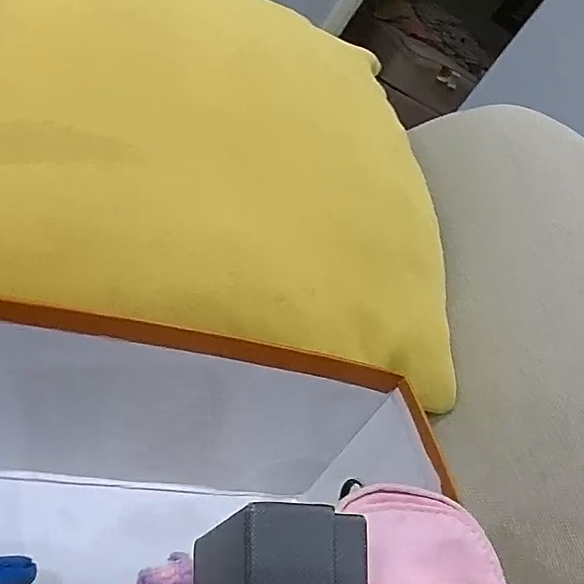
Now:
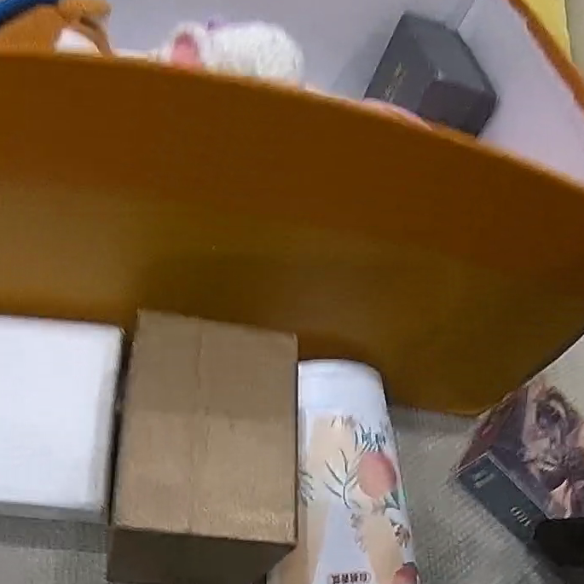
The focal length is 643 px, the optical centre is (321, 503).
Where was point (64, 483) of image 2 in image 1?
out of view
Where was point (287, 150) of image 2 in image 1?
out of view
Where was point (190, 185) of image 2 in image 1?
out of view
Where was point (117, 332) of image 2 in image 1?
out of view
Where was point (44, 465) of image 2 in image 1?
out of view
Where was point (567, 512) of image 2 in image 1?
out of view
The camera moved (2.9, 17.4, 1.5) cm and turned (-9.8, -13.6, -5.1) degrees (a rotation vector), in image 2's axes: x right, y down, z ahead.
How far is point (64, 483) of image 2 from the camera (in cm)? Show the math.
In image 1: out of view, so can't triangulate
Estimated depth ~ 18.1 cm
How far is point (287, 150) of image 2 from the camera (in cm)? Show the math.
In image 1: out of view, so can't triangulate
Estimated depth ~ 12.3 cm
